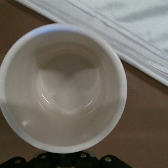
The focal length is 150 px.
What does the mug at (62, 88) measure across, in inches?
4.1 in

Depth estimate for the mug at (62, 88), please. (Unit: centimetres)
18.4 cm

